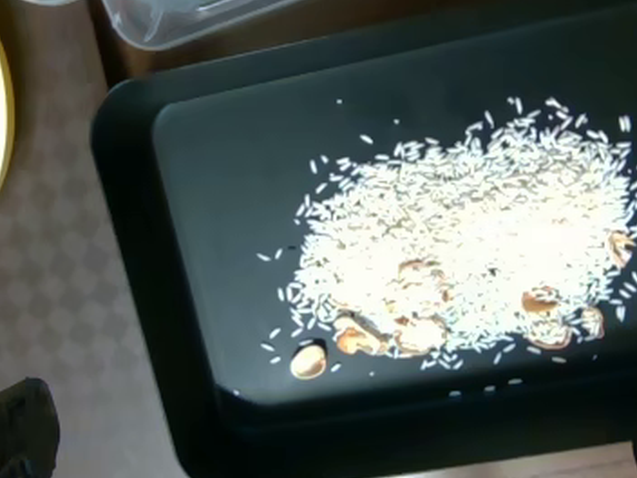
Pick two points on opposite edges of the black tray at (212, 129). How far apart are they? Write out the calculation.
True size ~ 19.4 cm
Edges: (429, 16), (524, 453)
Apparent size = sqrt((524 - 429)**2 + (453 - 16)**2) = 447 px
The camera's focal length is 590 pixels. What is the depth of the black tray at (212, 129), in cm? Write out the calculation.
Depth = focal length * true size / apparent size = 590 * 19.4 / 447 = 25.6 cm
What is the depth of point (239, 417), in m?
0.295
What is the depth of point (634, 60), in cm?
25.1
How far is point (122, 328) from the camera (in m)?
0.291
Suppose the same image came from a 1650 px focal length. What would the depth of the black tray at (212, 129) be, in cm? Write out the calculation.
Depth = focal length * true size / apparent size = 1650 * 19.4 / 447 = 71.6 cm
